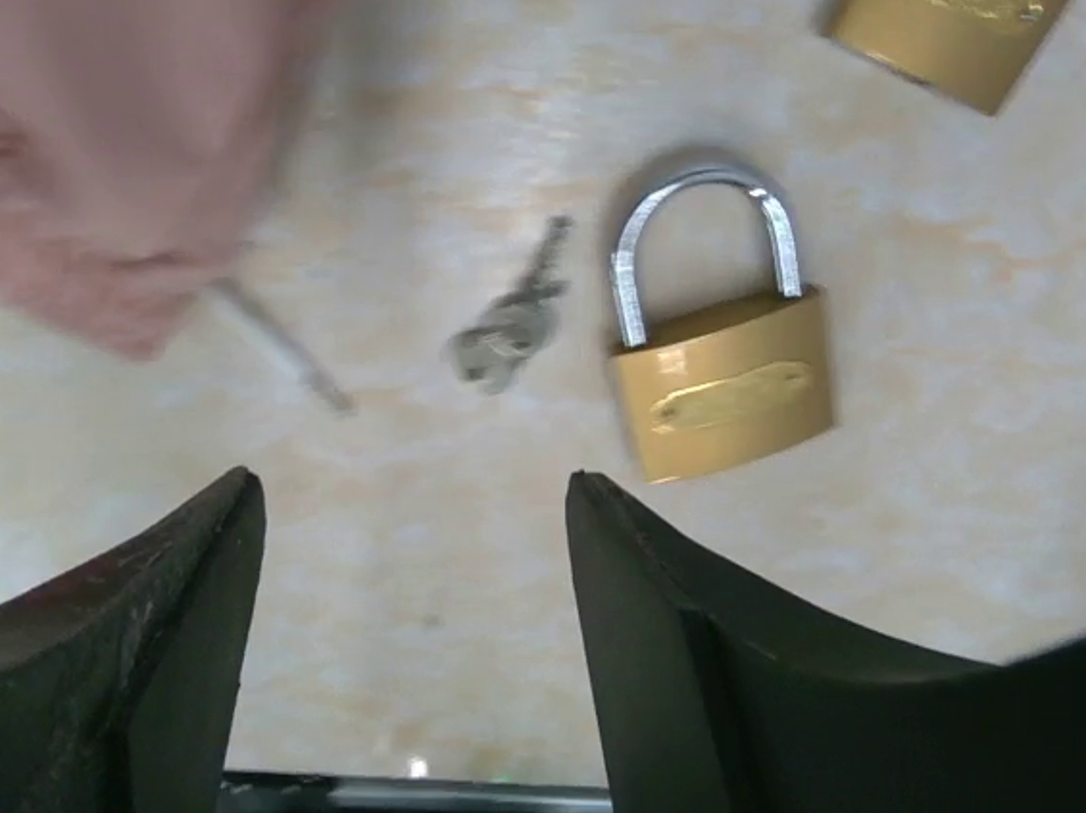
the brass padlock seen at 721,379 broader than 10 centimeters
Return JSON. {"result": false}
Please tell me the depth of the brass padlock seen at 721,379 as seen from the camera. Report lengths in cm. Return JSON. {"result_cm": 26}
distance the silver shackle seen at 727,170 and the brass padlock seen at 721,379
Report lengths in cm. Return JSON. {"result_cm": 6}
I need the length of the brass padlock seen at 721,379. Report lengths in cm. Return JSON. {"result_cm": 10}
